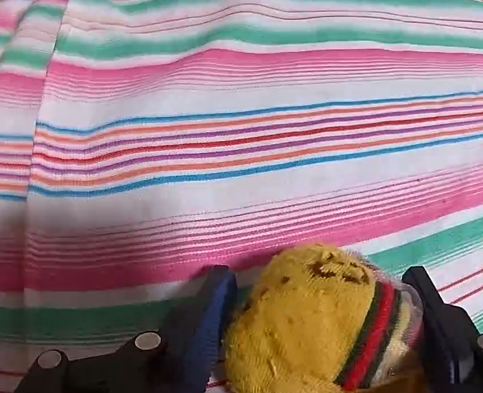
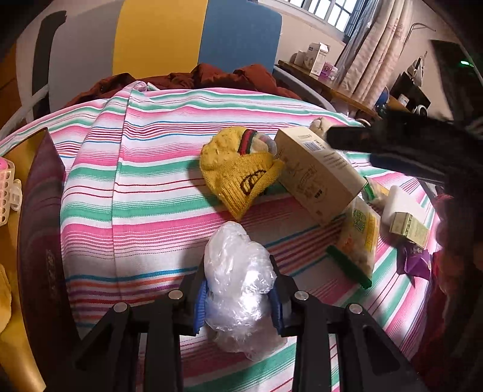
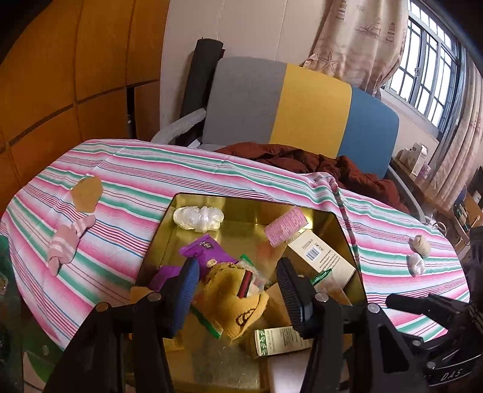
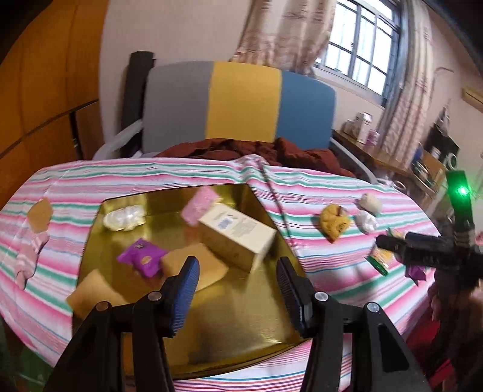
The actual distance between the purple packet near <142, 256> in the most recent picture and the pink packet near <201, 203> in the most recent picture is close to 0.123 m.
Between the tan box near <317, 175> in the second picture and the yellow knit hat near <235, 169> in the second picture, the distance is 0.077 m.
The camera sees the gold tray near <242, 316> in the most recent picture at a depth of 0.215 m.
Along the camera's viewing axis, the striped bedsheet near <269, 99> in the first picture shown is 0.166 m out.
